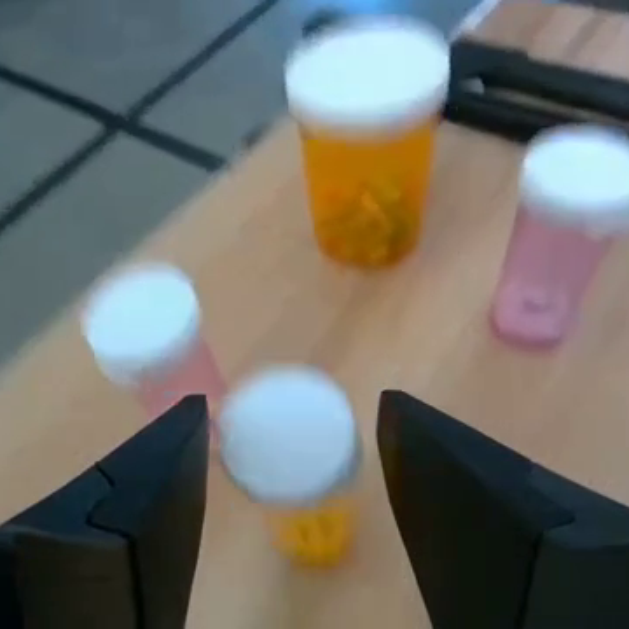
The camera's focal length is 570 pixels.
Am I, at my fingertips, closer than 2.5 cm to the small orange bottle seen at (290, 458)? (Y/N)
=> Y.
